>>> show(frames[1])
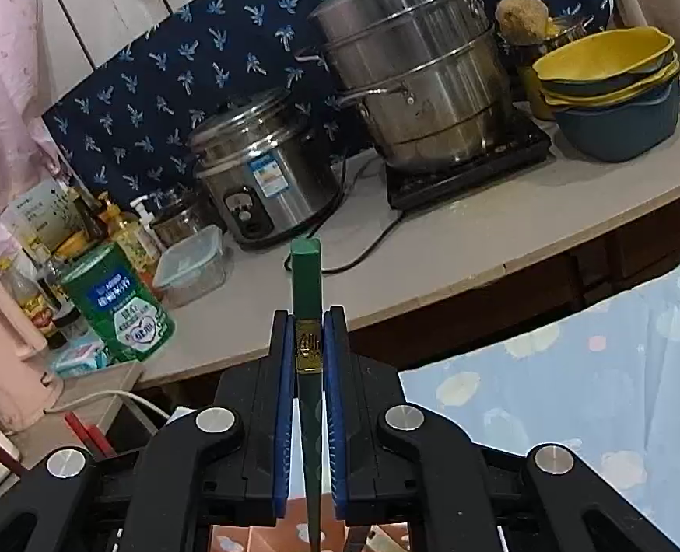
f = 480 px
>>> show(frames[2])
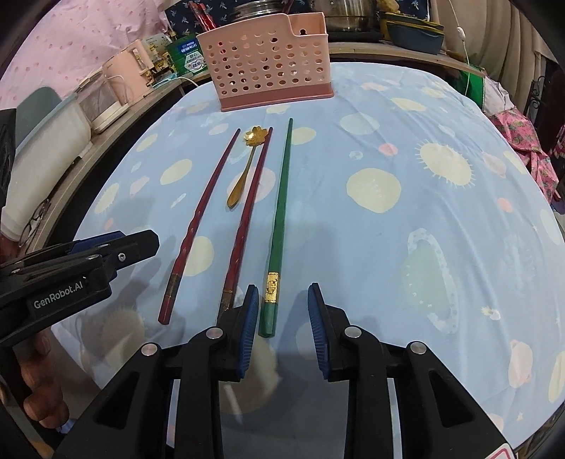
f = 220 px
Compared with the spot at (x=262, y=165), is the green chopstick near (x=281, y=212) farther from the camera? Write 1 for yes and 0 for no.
0
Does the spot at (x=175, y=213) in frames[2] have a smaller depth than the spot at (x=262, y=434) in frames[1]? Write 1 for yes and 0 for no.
0
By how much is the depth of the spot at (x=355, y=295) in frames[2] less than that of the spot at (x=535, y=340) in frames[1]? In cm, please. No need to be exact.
34 cm
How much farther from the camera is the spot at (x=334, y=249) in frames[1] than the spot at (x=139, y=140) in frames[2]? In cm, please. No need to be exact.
45 cm
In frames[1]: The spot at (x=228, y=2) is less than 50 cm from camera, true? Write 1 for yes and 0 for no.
0
